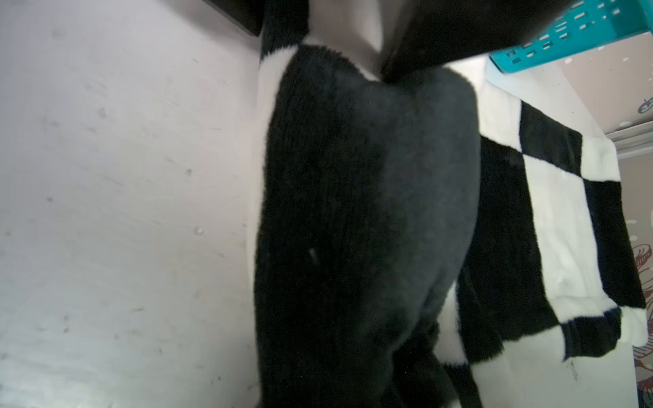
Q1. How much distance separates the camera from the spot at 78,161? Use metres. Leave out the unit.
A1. 0.084

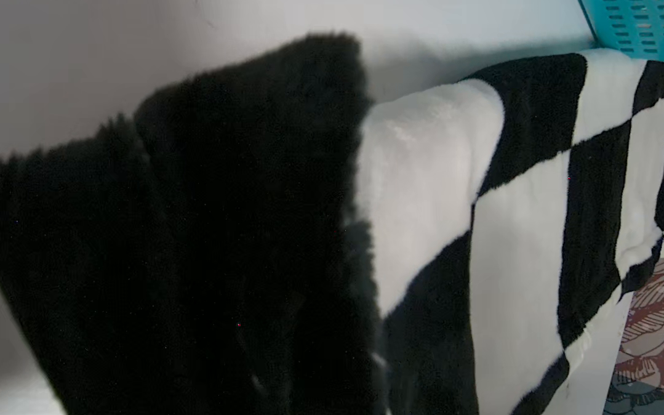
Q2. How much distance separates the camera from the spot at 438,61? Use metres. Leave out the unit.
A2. 0.220

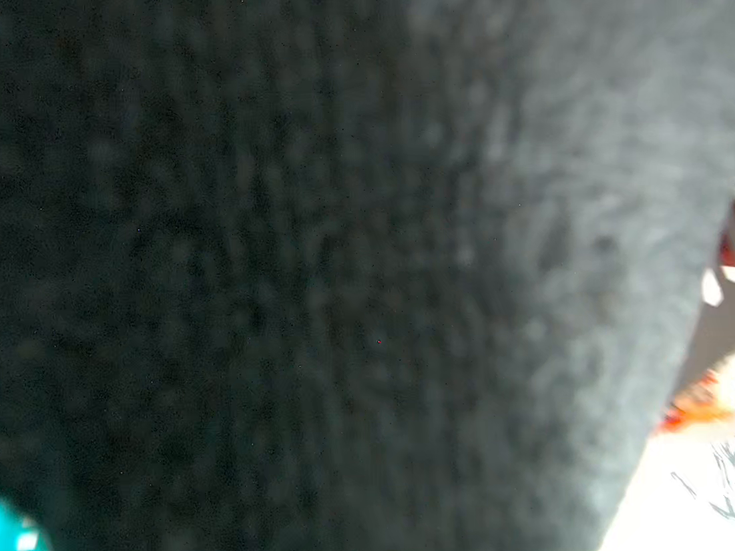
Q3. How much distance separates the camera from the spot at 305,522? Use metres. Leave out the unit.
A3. 0.053

